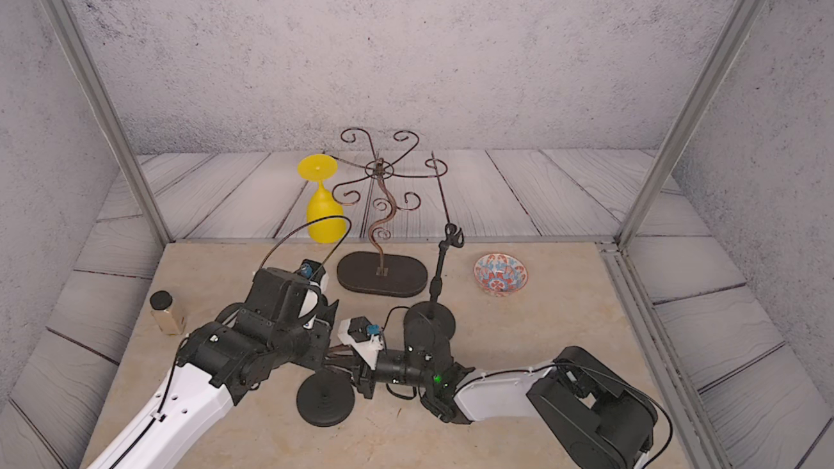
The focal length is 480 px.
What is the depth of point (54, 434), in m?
0.833
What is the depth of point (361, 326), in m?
0.732
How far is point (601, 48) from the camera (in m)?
0.910
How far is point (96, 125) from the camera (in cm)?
98.2
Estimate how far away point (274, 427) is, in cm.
92.1
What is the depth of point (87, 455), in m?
0.890
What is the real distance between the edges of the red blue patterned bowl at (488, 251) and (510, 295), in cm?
11.5
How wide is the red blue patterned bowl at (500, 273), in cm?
11.4
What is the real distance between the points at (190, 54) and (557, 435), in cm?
89.7
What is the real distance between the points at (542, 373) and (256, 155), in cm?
79.1
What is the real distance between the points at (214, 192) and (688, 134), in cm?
105.6
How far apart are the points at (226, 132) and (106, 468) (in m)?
0.789
